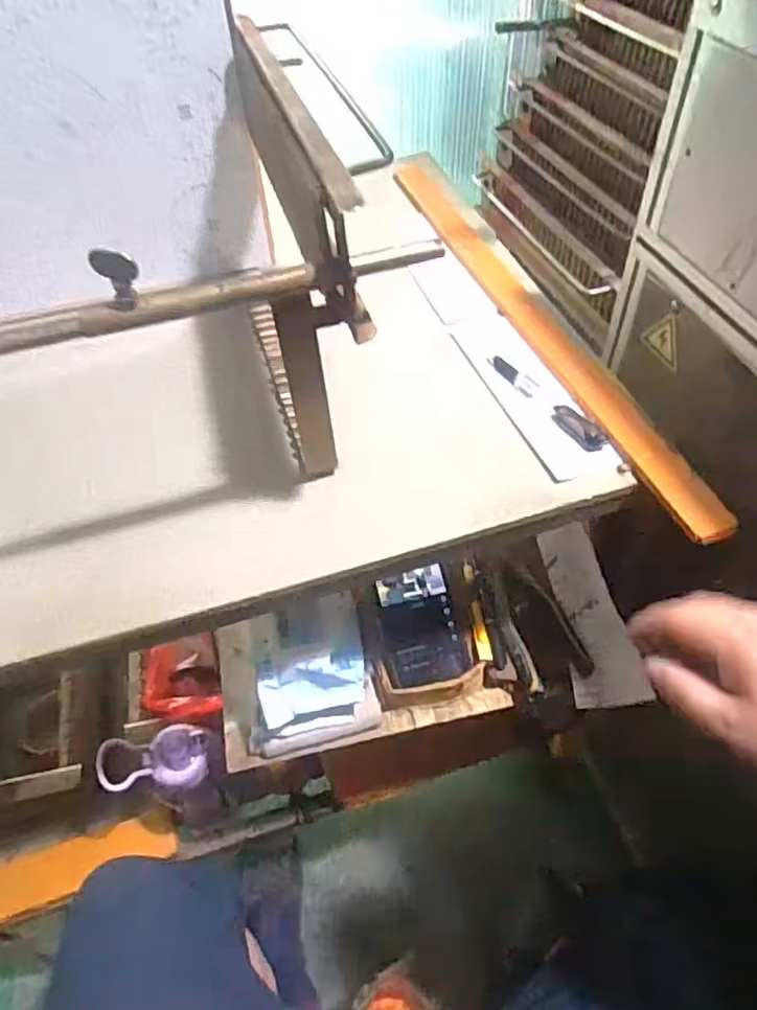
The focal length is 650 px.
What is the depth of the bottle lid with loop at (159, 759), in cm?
71.9
